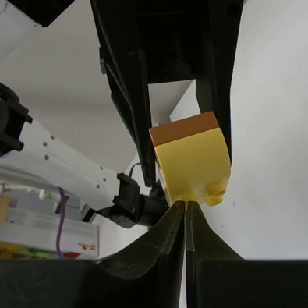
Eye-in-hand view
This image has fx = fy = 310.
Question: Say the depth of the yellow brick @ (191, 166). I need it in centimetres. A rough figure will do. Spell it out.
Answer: fourteen centimetres

